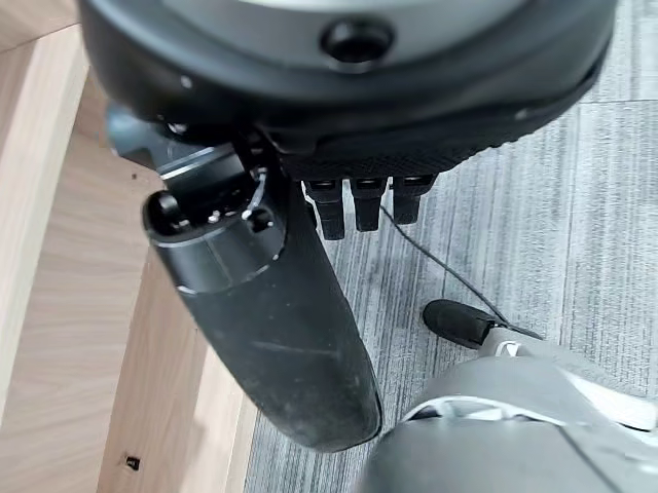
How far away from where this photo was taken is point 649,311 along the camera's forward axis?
0.460 metres

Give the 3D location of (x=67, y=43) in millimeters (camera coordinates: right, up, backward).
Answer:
(-260, 213, -304)

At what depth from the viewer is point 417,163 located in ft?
0.231

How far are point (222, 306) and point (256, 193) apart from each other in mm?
28

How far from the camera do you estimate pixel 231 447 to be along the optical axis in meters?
0.567

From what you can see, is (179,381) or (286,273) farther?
(179,381)

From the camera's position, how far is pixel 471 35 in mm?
46

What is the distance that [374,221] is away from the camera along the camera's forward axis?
0.463 feet

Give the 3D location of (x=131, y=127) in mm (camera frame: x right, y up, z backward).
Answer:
(-40, 26, -64)

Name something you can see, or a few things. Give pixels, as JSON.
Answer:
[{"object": "grey carpet", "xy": [575, 225]}, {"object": "wooden panel", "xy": [63, 309]}]

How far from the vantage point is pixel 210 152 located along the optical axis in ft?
0.210

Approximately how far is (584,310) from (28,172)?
2.453 feet

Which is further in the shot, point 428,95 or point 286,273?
point 286,273

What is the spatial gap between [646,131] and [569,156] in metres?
0.113

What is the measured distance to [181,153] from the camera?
0.064 metres

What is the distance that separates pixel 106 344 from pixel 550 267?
83.5 centimetres

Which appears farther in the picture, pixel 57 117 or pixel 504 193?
pixel 504 193

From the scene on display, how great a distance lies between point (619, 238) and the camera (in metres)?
0.487
